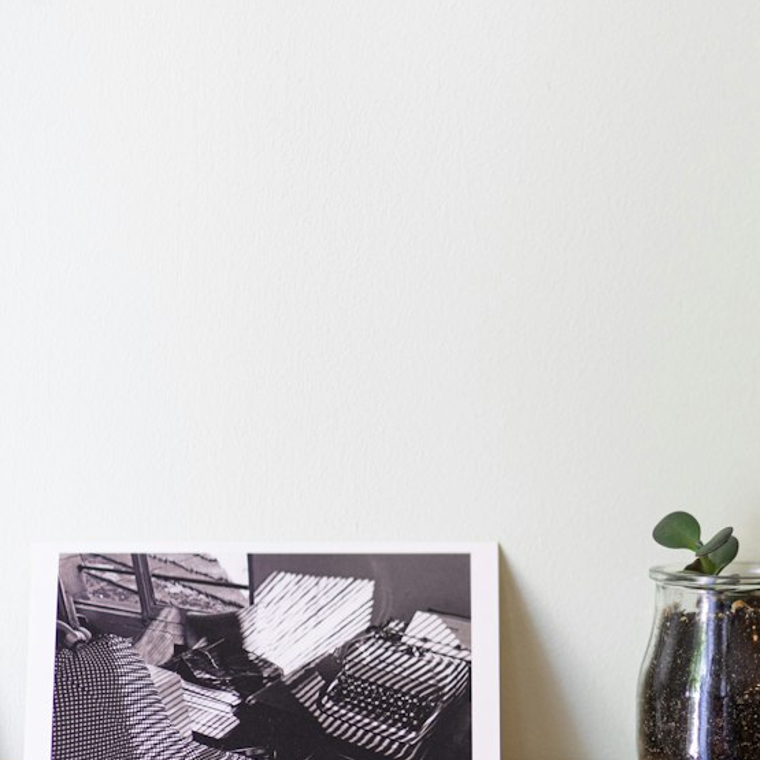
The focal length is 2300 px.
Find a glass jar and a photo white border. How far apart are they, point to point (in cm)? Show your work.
Glass jar: pixel (730, 682), depth: about 78.6 cm
Photo white border: pixel (437, 549), depth: about 82.7 cm
Gap across the image: about 11.4 cm
Depth gap = 82.7 - 78.6 = 4.1 cm
Total distance = sqrt(gap across the image^2 + depth gap^2) = sqrt(11.4^2 + 4.1^2) = 12.1 cm
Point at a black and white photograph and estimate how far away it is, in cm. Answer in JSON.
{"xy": [264, 668], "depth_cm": 82.5}
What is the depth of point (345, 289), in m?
0.818
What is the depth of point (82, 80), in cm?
80.9
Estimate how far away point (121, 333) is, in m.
0.819
